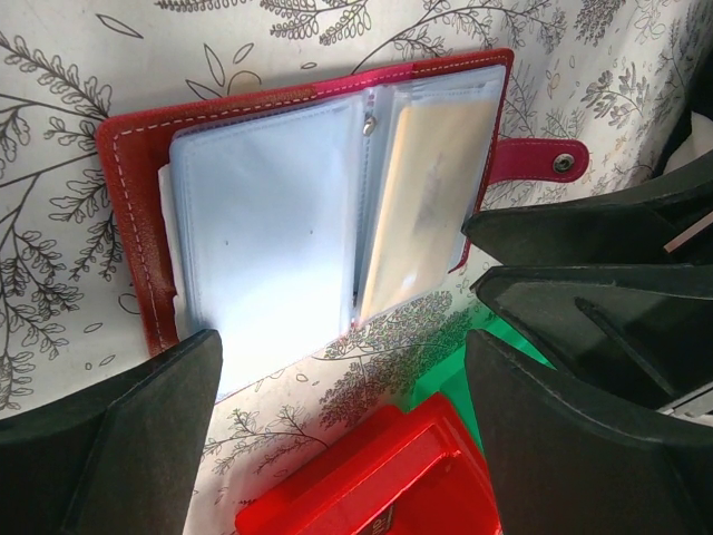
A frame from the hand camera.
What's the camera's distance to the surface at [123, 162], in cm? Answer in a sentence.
From where the picture was taken, the surface at [123, 162] is about 10.6 cm away.

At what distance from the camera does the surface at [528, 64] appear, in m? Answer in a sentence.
From the lens, the surface at [528, 64] is about 0.209 m away.

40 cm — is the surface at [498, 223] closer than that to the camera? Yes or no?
yes

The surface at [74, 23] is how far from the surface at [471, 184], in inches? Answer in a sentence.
The surface at [74, 23] lies at a distance from the surface at [471, 184] of about 6.0 in.

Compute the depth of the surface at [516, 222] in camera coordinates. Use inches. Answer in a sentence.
Looking through the camera, the surface at [516, 222] is about 8.3 in away.

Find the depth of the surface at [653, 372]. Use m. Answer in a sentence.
From where the picture was taken, the surface at [653, 372] is about 0.170 m away.

